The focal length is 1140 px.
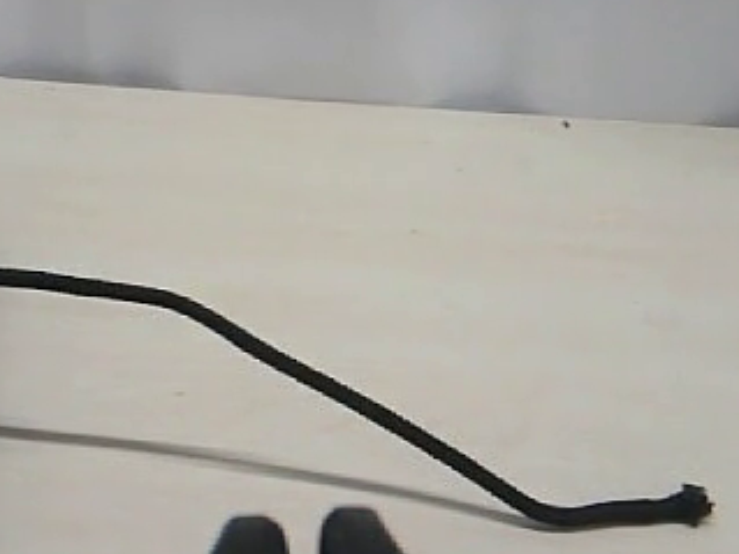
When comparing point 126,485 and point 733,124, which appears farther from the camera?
point 733,124

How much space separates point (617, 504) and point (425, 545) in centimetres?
7.5

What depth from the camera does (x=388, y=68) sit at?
72.0 centimetres

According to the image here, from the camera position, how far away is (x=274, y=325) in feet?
1.618

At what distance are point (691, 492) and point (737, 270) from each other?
19.4 centimetres

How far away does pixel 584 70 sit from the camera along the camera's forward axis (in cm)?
72.4

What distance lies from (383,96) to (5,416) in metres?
0.379

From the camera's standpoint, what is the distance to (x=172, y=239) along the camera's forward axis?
0.553m

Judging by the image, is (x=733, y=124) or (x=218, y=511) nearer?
(x=218, y=511)

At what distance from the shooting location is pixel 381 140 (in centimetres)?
68.2

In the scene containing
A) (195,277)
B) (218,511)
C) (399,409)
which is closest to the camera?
(218,511)

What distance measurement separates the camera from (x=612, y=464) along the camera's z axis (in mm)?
438

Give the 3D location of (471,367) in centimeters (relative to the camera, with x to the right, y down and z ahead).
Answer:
(4.2, 3.8, 48.1)

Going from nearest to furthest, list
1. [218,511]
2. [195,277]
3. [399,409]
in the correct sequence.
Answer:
[218,511] < [399,409] < [195,277]

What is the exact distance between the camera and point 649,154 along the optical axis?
0.706 metres

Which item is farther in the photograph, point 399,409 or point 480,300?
point 480,300

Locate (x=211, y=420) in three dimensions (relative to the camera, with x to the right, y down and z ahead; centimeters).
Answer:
(-6.0, 5.5, 43.3)

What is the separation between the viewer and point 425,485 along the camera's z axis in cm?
41.6

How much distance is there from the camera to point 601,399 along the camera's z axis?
18.67 inches

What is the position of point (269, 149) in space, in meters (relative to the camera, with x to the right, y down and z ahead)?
(-0.057, -0.073, 0.657)

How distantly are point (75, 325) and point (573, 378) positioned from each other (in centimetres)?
21.1

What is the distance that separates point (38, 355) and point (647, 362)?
25.8 centimetres

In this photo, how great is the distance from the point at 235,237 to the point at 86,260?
0.245 feet
